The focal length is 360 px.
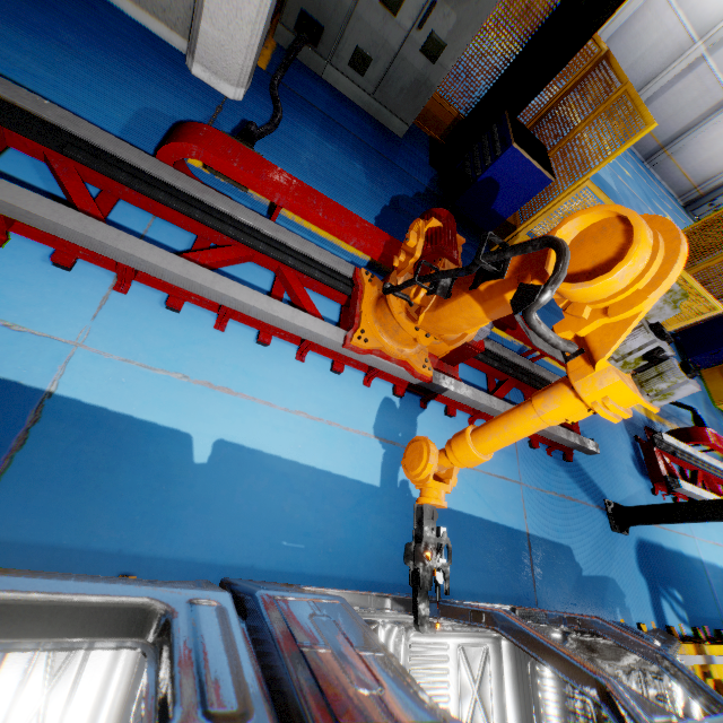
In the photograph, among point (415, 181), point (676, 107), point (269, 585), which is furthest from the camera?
point (676, 107)

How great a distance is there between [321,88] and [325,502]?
5144 mm

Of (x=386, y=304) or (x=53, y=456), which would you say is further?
(x=386, y=304)

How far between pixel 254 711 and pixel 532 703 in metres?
2.80

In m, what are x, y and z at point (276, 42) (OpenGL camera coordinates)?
(-1.09, 4.10, -4.64)

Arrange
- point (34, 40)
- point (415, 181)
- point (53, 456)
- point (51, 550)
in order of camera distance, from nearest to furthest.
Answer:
point (51, 550) < point (53, 456) < point (34, 40) < point (415, 181)

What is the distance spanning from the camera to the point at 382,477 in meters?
2.91

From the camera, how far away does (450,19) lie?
428cm

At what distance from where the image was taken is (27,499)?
1763 mm

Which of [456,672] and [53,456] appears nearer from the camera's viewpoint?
[53,456]

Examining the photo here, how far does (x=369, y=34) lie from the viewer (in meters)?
4.46

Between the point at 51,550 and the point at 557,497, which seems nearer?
the point at 51,550

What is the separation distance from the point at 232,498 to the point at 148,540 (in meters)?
0.47

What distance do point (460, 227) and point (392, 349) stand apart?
3.38m

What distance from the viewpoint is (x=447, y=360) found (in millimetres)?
3238

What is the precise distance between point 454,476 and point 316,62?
549cm

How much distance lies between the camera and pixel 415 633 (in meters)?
2.19

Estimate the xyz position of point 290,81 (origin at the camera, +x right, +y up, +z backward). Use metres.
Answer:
(-0.87, 3.46, -4.48)

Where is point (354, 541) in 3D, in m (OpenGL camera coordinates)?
(-0.05, -1.28, -2.57)

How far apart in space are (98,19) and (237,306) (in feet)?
10.3

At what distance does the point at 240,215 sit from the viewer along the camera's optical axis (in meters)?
2.69

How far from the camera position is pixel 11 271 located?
2.10 metres

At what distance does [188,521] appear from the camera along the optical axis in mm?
2084
